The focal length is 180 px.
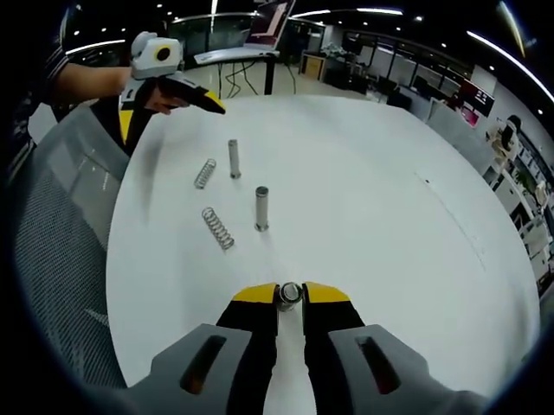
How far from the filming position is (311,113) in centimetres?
45.7

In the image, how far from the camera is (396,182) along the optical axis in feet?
0.977

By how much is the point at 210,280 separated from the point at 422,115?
14.798 ft

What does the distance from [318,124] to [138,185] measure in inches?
15.93

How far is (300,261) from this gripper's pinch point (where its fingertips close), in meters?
0.059

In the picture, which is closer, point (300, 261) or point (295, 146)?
point (300, 261)

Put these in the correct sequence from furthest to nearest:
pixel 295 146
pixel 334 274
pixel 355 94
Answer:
pixel 355 94 > pixel 295 146 > pixel 334 274

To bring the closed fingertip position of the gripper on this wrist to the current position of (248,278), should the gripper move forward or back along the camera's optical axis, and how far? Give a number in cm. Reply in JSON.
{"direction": "forward", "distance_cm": 3.9}

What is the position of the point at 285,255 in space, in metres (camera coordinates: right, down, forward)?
(0.001, 0.052, 0.185)

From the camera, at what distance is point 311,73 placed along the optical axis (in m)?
3.881

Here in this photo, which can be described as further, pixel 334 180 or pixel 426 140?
pixel 426 140

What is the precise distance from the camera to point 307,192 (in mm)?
250

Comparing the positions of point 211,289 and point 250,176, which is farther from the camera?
point 250,176

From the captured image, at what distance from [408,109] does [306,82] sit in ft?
8.179

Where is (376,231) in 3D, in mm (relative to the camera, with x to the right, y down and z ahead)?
(122, 34, 218)

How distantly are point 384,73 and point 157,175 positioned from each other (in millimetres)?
5391

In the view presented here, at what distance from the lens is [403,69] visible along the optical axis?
288.8 cm

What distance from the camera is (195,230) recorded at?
0.191m

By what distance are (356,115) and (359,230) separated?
46.0cm

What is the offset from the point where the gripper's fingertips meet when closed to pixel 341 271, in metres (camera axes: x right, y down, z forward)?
(0.057, 0.008, 0.053)

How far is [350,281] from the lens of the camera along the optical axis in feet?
0.562

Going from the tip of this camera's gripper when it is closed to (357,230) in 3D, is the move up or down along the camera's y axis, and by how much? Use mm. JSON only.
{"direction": "up", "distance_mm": 30}

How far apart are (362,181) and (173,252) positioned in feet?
0.953

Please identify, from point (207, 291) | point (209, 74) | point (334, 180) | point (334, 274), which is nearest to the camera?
point (207, 291)

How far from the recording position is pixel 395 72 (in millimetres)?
3099

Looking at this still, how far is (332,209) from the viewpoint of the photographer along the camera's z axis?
23.5cm

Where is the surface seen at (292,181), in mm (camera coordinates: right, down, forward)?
(11, -33, 260)
